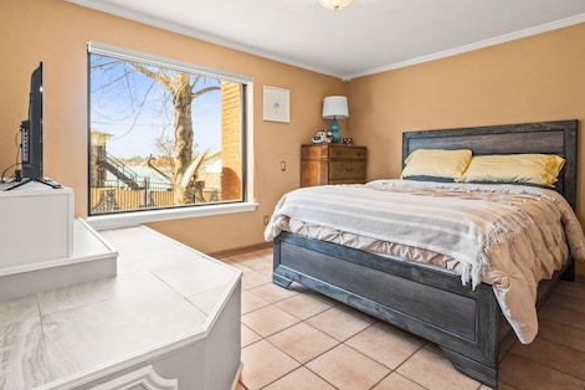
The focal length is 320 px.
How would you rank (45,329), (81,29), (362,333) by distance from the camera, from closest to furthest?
(45,329) → (362,333) → (81,29)

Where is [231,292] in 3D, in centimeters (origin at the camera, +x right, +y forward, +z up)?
(-28, 148, -44)

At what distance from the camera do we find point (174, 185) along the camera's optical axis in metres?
3.56

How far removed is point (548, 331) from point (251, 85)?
3.39 m

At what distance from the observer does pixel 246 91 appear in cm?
372

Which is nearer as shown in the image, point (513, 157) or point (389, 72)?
point (513, 157)

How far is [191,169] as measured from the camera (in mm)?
3721

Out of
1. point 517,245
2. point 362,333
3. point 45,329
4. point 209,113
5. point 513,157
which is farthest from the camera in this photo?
point 209,113

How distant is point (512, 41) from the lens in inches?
127

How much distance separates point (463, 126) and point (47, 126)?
407cm

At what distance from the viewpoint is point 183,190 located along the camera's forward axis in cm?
365

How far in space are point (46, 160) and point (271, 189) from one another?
230 cm

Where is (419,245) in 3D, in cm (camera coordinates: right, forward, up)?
(70, 181, -27)

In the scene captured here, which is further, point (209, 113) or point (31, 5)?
point (209, 113)

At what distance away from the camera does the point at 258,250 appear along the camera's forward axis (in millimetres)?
3921

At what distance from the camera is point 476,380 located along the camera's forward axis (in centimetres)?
169

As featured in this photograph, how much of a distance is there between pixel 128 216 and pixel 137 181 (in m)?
0.49

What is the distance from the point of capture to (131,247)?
2209 mm

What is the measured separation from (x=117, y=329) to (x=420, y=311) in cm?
153

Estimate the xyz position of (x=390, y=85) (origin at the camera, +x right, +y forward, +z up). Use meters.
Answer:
(1.32, 4.25, 1.51)

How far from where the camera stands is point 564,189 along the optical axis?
3.02 meters

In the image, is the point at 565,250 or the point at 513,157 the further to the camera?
the point at 513,157

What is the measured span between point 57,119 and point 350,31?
277cm
